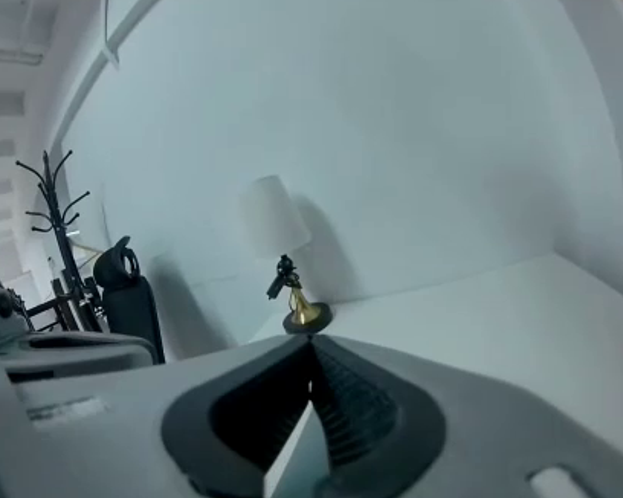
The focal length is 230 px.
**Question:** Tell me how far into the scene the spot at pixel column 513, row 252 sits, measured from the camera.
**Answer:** around 0.473 m

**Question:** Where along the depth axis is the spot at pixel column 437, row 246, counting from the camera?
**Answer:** around 0.538 m

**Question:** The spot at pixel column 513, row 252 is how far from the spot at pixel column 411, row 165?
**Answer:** around 0.343 m

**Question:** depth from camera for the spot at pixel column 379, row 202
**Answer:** around 0.556 m

